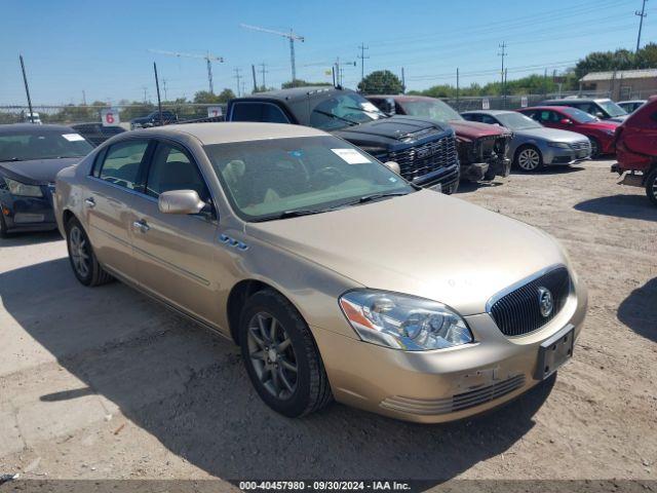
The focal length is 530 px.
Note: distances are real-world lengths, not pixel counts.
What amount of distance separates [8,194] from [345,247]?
631 centimetres

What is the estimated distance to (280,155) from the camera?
3951 millimetres

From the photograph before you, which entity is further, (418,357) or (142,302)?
(142,302)

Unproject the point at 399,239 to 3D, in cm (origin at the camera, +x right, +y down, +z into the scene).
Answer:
(41, -4, 305)

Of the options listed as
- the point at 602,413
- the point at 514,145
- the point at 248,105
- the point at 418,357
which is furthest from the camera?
the point at 514,145

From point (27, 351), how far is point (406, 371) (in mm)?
3155

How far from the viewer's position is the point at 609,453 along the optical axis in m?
2.72

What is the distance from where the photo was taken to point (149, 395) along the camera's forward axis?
11.2 feet

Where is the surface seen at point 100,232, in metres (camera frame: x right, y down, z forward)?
(-2.06, -0.13, 4.79)

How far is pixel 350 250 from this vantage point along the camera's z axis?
2.89 metres

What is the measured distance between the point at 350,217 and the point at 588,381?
1837mm

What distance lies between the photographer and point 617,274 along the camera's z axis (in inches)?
206

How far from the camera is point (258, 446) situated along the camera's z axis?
113 inches

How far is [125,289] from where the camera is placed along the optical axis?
5344mm

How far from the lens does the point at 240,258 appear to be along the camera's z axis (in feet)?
10.4

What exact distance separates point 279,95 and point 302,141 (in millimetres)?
4318

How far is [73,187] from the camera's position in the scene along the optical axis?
5.29 m

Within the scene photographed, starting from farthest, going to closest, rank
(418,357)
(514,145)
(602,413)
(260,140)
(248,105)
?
1. (514,145)
2. (248,105)
3. (260,140)
4. (602,413)
5. (418,357)

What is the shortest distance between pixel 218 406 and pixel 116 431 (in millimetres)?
588

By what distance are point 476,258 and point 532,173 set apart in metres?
10.5

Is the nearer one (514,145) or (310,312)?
(310,312)

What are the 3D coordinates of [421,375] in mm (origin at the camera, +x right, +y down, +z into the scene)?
(426, 591, 2436)

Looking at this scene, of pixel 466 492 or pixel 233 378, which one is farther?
pixel 233 378
